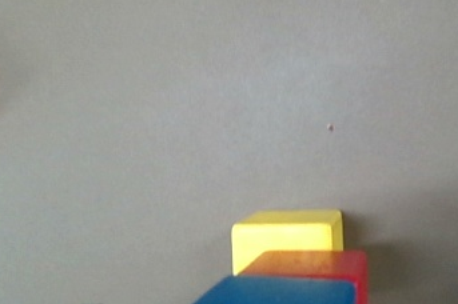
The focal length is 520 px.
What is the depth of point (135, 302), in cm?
31.6
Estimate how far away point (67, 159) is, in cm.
32.5
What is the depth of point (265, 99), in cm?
30.0
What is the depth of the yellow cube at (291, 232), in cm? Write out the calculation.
Physical size ≈ 5.5 cm
Edge pixels: (232, 246), (340, 221)
Apparent size = √((340 − 232)² + (246 − 221)²) = 111 px
Depth = focal length × physical size ÷ apparent size = 520 × 5.5 ÷ 111 = 25.8 cm
